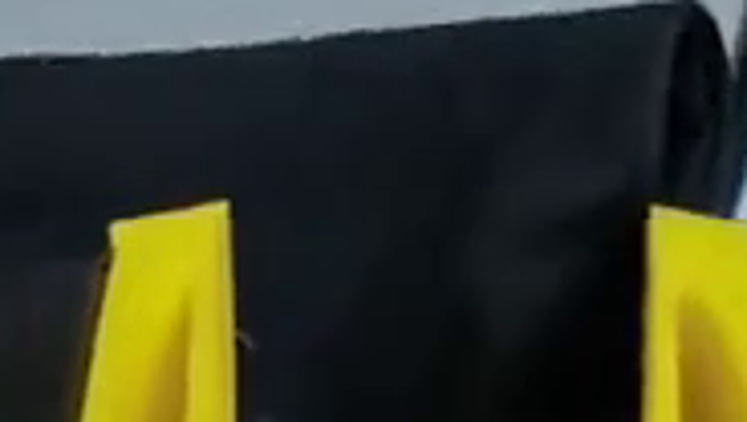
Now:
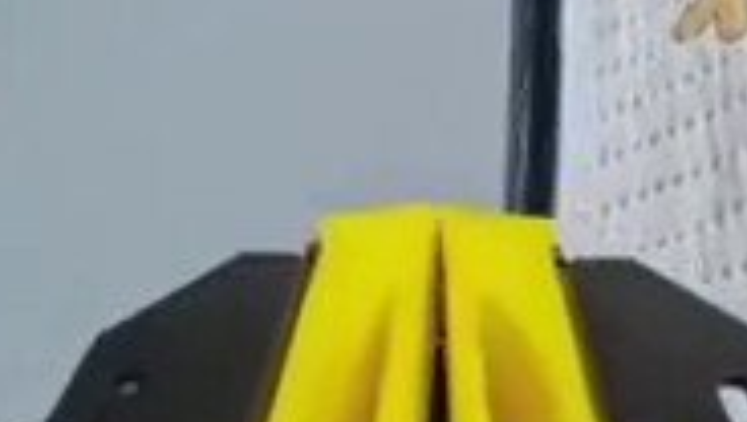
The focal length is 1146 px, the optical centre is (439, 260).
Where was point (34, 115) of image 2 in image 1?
out of view
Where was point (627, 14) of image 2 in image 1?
out of view
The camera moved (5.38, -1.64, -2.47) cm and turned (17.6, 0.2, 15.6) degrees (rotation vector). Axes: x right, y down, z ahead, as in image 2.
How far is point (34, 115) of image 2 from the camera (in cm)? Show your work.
In image 1: out of view, so can't triangulate
Depth by eye ≈ 68.0 cm
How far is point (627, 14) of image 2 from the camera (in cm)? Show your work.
In image 1: out of view, so can't triangulate
Depth by eye ≈ 39.9 cm
